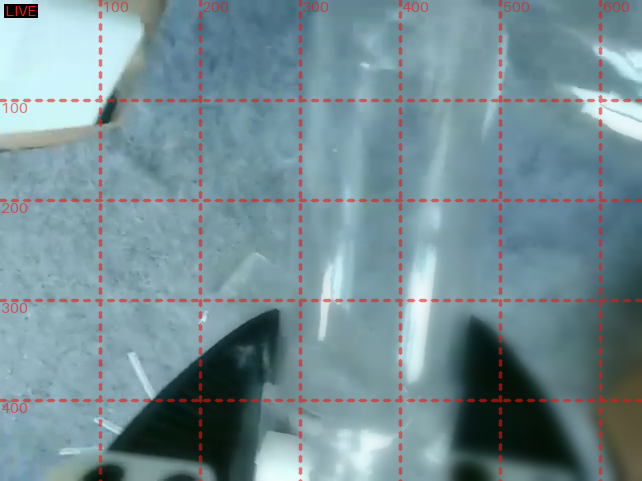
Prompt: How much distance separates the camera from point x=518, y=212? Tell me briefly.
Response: The camera is 16.1 cm from point x=518, y=212.

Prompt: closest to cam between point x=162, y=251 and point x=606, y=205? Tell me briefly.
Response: The nearer one is point x=606, y=205.

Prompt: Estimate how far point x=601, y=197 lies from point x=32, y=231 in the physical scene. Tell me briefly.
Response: Roughly 22.6 cm.

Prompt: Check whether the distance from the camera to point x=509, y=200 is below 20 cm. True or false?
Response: True

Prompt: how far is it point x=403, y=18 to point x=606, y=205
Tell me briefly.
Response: Looks like 9.3 cm.

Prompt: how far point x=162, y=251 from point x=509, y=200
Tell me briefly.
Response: ~13.8 cm

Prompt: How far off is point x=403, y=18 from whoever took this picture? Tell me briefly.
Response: Somewhere near 14.2 cm.

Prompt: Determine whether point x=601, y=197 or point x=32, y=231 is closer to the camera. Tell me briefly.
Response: Point x=601, y=197, it seems.

